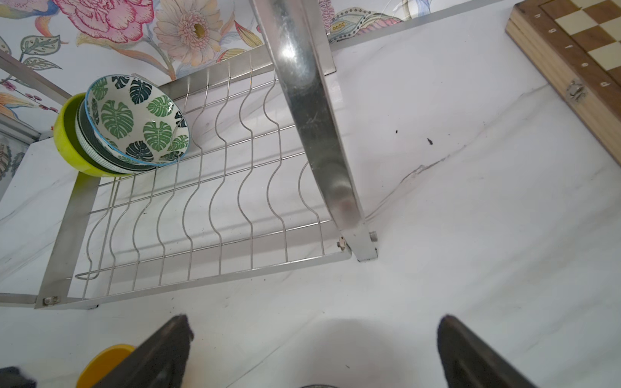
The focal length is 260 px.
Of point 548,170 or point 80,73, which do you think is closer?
point 548,170

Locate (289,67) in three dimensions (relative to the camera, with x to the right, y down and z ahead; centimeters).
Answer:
(-0.9, -5.2, 11.0)

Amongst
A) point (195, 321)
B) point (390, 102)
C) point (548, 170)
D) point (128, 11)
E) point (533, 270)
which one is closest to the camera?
point (533, 270)

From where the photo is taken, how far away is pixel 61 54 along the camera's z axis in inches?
17.97

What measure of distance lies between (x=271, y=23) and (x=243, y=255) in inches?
10.23

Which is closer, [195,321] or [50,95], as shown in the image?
[195,321]

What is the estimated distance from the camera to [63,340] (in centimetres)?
35.2

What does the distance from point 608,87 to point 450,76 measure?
0.14 metres

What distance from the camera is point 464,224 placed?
252 mm

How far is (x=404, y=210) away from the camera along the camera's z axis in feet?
0.90

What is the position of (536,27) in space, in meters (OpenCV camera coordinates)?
(0.245, -0.170, 0.271)

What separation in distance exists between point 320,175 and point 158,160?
306 millimetres

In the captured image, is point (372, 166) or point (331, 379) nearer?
point (331, 379)

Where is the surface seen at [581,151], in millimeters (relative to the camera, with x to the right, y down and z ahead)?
(260, -39, 244)

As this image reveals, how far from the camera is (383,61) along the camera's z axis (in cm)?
36.0

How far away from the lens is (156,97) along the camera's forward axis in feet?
1.20

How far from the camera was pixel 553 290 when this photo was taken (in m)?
0.21

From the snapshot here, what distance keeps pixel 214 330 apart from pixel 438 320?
232 millimetres

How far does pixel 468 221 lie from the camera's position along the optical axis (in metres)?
0.25

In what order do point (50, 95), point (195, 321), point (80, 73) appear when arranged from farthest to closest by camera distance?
1. point (80, 73)
2. point (50, 95)
3. point (195, 321)

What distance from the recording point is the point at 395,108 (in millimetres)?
324

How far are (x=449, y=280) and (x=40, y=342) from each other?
21.09 inches

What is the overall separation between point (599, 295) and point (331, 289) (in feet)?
0.71
